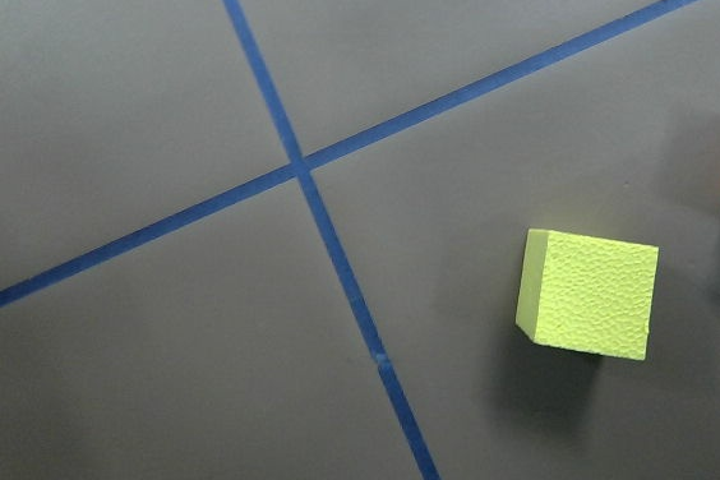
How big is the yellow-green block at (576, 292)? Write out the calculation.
Physical span ≈ 7.4 cm
Edge pixels: (521, 284), (650, 303)
Span in pixels = √((650 - 521)² + (303 - 284)²) = 130 px
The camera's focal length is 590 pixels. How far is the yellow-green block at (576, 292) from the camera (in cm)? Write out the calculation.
Depth = focal length × physical span / span in pixels = 590 × 7.4 / 130 = 33.6 cm
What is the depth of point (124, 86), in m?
0.396
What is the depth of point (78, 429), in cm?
37.7
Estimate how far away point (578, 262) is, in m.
0.321
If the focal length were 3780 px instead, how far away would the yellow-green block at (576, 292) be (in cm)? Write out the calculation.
Depth = focal length × physical span / span in pixels = 3780 × 7.4 / 130 = 215.2 cm
